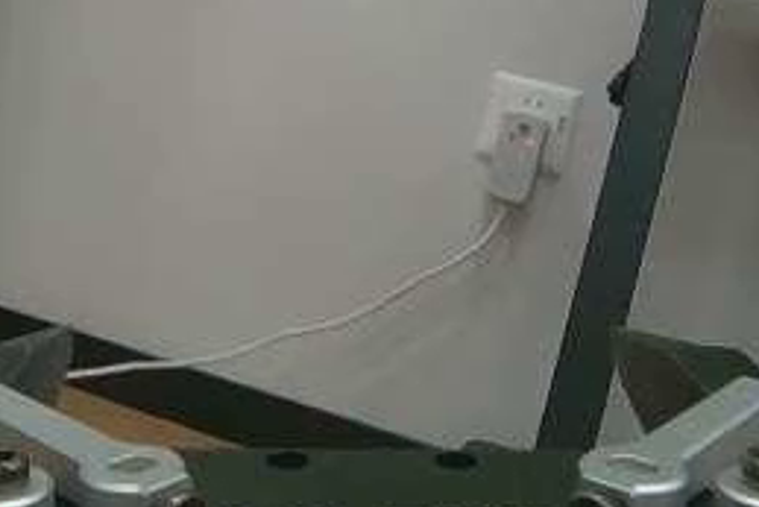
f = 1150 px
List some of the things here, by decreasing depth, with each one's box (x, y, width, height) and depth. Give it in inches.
white wall socket: [475, 70, 105, 106]; 43.4 in
white power plug: [486, 111, 68, 94]; 42.1 in

